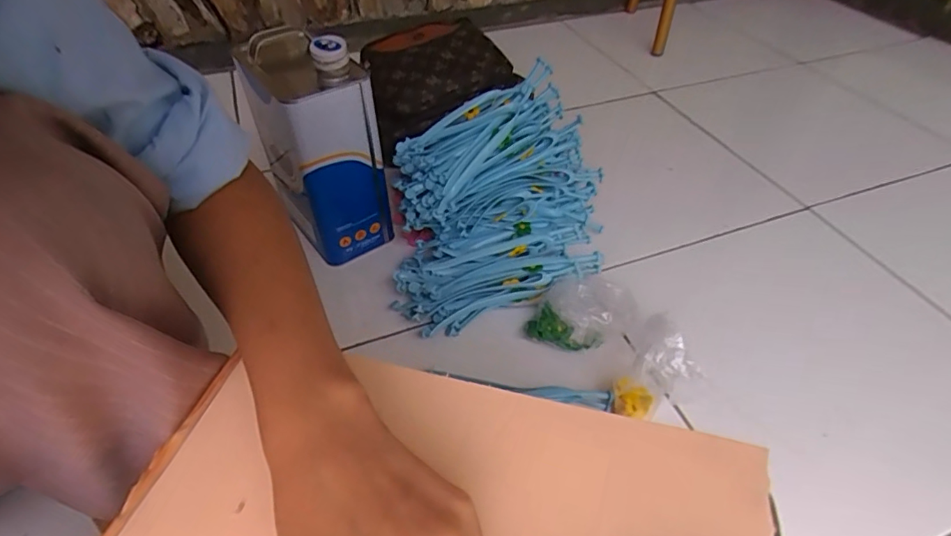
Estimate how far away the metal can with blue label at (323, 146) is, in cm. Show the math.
Opposite edges: (285, 25), (362, 255)
True size ≈ 31.0 cm
Size in the image = sqrt((362 - 285)^2 + (255 - 25)^2) = 243 px
Focal length ≈ 500 px
Depth = focal length * true size / size in the image = 500 * 31.0 / 243 = 63.8 cm
